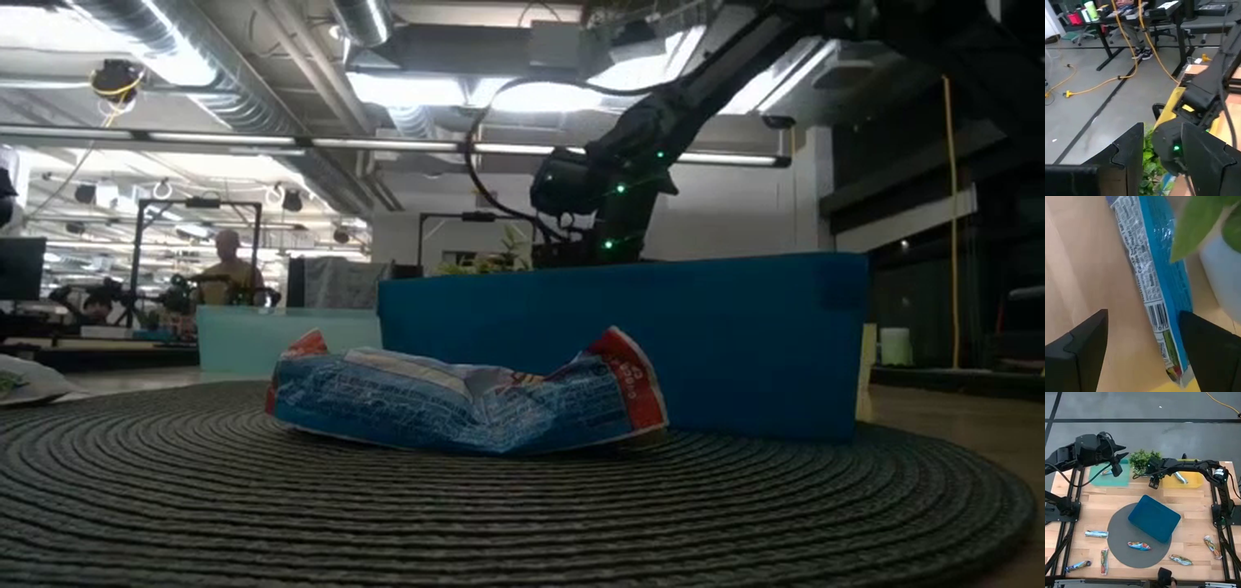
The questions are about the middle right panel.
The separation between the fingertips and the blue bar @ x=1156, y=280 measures 2.7cm.
